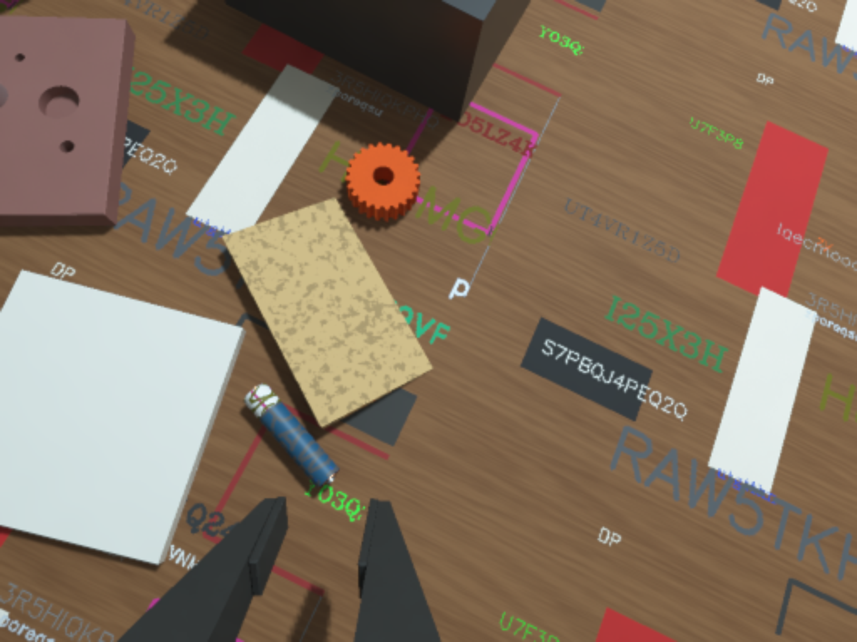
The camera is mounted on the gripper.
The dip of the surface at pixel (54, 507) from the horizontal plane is 0 degrees.
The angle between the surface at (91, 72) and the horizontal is 0 degrees.
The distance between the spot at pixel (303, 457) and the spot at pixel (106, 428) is 7.3 centimetres.
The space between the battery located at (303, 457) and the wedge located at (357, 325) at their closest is 0.5 centimetres.
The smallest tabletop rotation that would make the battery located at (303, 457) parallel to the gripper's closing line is 46 degrees.
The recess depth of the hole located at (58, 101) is 0.5 centimetres.
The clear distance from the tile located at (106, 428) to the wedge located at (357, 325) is 0.9 centimetres.
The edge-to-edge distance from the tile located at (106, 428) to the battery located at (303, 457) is 1.0 centimetres.
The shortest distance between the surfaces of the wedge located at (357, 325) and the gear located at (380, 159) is 0.5 centimetres.
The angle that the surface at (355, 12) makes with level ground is 90 degrees.
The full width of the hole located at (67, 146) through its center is 0.6 centimetres.
